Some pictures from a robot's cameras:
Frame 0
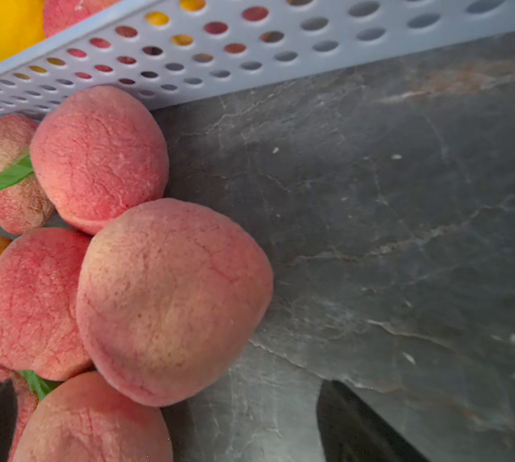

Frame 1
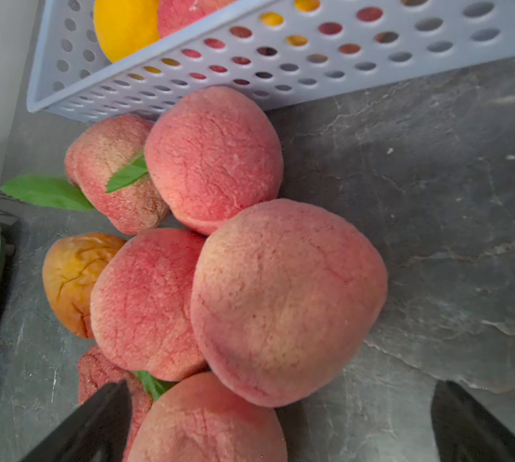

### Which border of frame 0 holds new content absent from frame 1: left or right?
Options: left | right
right

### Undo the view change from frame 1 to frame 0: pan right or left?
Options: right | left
left

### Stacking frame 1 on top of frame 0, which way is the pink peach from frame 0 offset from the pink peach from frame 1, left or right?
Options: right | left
left

